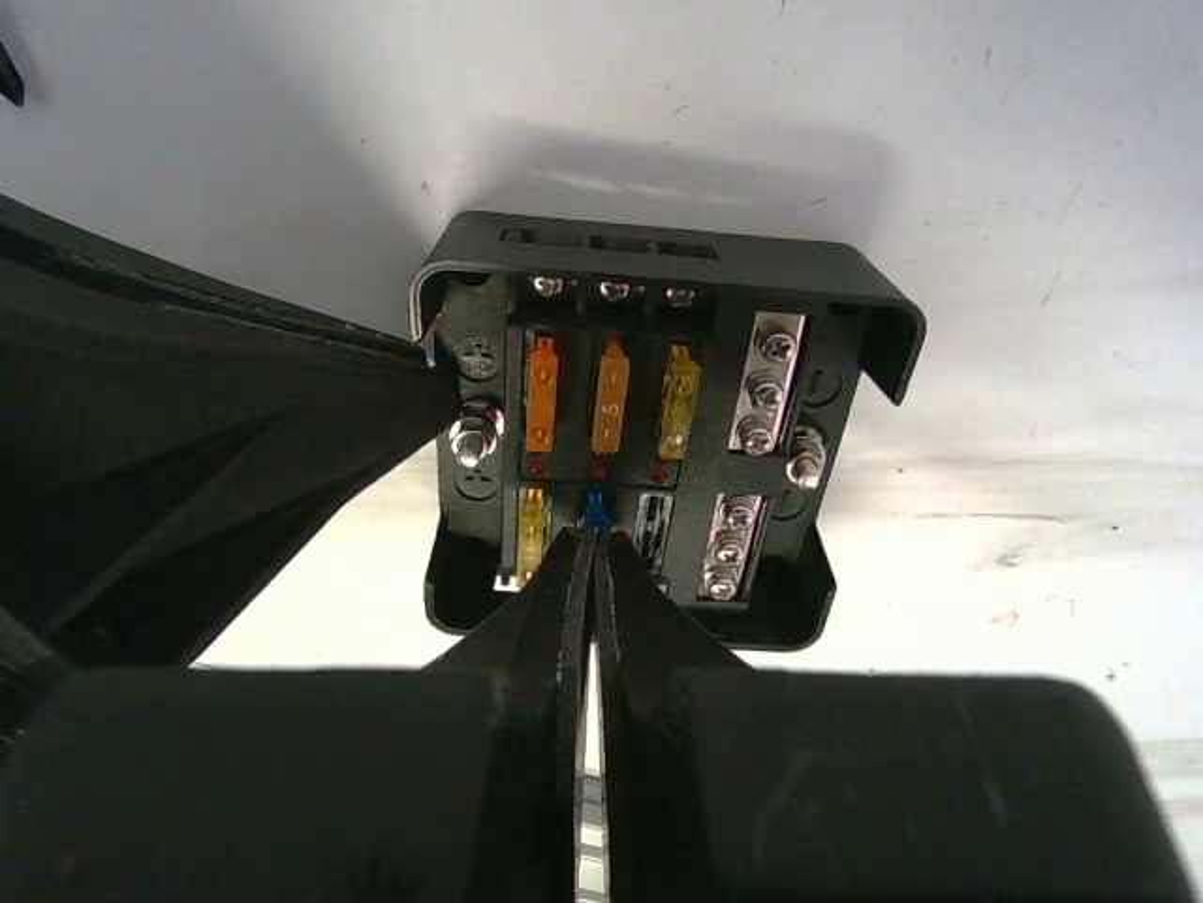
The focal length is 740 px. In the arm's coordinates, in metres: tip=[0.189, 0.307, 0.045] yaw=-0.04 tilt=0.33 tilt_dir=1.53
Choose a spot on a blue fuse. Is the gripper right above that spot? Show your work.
Blue fuse: at (594, 506)
Spot straight below the gripper: (580, 515)
Offset right in the picture ≈ 0.004 m
Offset up in the picture ≈ 0.003 m
Picture right, in the arm's axes = (cos(yaw), sin(yaw)) = (cos(-0.04), sin(-0.04)) = (0.999, -0.040)
Picture up, in the arm's axes = (-sin(yaw), cos(yaw)) = (0.040, 0.999)
Move = offset right × picture right + offset up × picture up = 0.004 × (0.999, -0.040) + 0.003 × (0.040, 0.999) = (0.004, 0.003) m
Target = tip + move = (0.189, 0.307) + (0.004, 0.003) = (0.193, 0.310) m
Length of the move = √(0.004² + 0.003²) = 0.005 m
Lined up (within 0.02 m)? 0.005 < 0.02, so yes
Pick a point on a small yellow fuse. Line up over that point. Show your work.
Small yellow fuse: at (683, 375)
Spot straight below the gripper: (580, 515)
Offset right in the picture ≈ 0.021 m
Offset up in the picture ≈ 0.034 m
Picture right, in the arm's axes = (cos(yaw), sin(yaw)) = (cos(-0.04), sin(-0.04)) = (0.999, -0.040)
Picture up, in the arm's axes = (-sin(yaw), cos(yaw)) = (0.040, 0.999)
Move = offset right × picture right + offset up × picture up = 0.021 × (0.999, -0.040) + 0.034 × (0.040, 0.999) = (0.022, 0.033) m
Target = tip + move = (0.189, 0.307) + (0.022, 0.033) = (0.211, 0.340) m
Length of the move = √(0.022² + 0.033²) = 0.040 m
Lined up before moving (within 0.02 m)? 0.040 ≥ 0.02, so no
